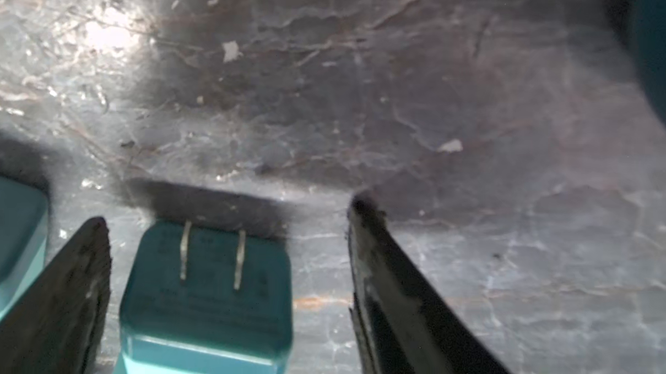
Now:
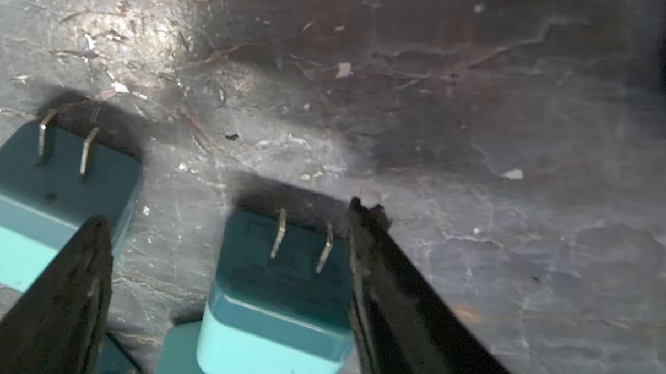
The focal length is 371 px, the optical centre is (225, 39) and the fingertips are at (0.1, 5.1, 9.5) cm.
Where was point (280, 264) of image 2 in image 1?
[196, 283]
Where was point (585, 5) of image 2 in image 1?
out of view
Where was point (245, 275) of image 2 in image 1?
[153, 304]
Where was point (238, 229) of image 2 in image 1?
[152, 247]
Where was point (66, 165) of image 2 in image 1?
out of view
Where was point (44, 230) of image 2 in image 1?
out of view
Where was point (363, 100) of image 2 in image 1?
[261, 83]
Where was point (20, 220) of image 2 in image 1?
out of view
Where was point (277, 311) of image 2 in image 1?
[193, 341]
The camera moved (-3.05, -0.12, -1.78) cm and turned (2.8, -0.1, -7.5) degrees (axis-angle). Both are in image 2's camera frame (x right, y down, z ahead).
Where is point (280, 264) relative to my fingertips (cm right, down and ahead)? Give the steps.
In image 1: (196, 283)
Lens distortion: small
With the camera's turn undone = (196, 283) rotated by (-2.8, 0.1, 7.5) degrees = (162, 304)
Parallax in x = 162 - 280 = -118 px
Pixels from centre = 162 - 225 = -63 px
Depth = (focal length × move right - pixels from centre × move ahead) / parallax = (371 × (-3.05) - (-63) × (-1.78)) / (-118) = (-1131.55 - 112.14) / (-118) = -1243.69 / (-118) = 10.5 cm
Right of the camera ≈ 1.6 cm
Down from the camera ≈ 6.0 cm
Offset = (right, down, depth) - fingertips = (1.6, 6.0, 10.5) - (0.1, 5.1, 9.5) = (1.5, 0.9, 1.0) cm
Between the fingers? maybe
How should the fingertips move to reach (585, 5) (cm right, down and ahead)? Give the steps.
In image 1: out of view, so can't triangulate
Depth ≈ 8.1 cm
Right of the camera = (x - centre x) × depth / focal length = (585 - 225) × 8.1 / 371 = 7.9 cm
Down from the camera = (y - centre y) × depth / focal length = (5 - 39) × 8.1 / 371 = -0.7 cm
Offset = (right, down, depth) - fingertips = (7.9, -0.7, 8.1) - (0.1, 5.1, 9.5) = (7.8, -5.8, -1.4) cm
Between the fingers? no
